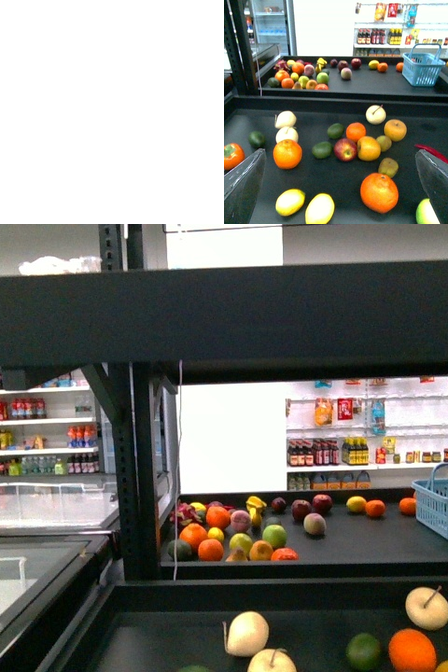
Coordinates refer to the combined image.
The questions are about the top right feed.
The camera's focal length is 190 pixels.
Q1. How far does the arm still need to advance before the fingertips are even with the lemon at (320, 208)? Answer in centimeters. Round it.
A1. 20 centimeters ahead.

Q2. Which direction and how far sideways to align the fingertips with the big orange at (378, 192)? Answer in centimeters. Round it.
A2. Estimate: 13 centimeters to the right.

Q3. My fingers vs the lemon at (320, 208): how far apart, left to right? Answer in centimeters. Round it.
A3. Something like 2 centimeters to the left.

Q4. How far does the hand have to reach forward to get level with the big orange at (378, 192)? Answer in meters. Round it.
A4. About 0.23 meters.

